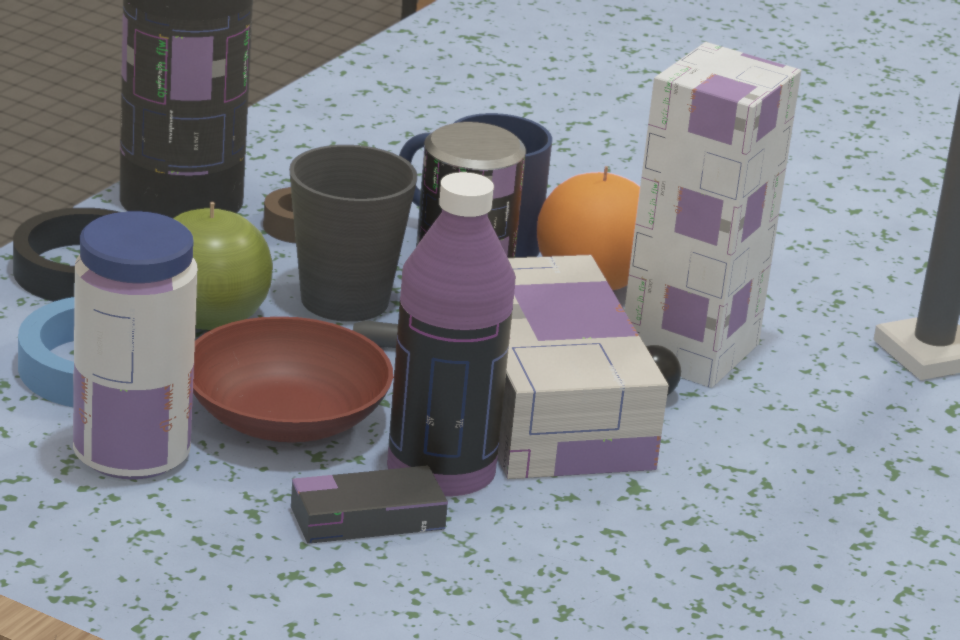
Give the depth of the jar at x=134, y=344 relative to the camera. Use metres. Roughly 1.49 meters.
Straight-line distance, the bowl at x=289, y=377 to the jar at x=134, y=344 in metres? The distance is about 0.18 meters.
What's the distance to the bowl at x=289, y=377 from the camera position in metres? Roughly 1.65 meters from the viewpoint.
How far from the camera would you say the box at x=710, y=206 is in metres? Somewhere near 1.64 meters.
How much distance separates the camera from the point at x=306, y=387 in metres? 1.64 meters, roughly.
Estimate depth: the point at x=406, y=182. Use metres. I'd estimate 1.73 meters.
